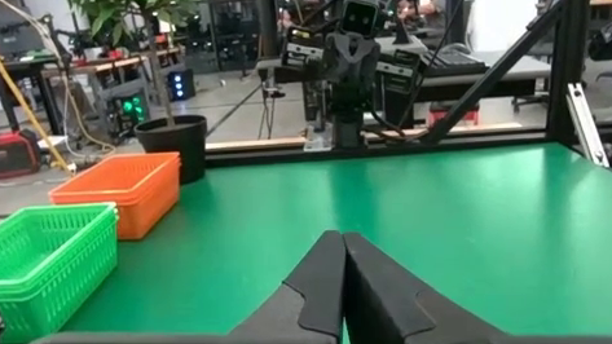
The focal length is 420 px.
Question: I want the one farther from the camera, the spot at x=49, y=35 or the green basket at x=8, y=267.
Answer: the spot at x=49, y=35

Question: Is the spot at x=233, y=86 at less than 3 m from the camera?
Answer: no

Question: i need the depth for the spot at x=514, y=139
Answer: 0.76 m

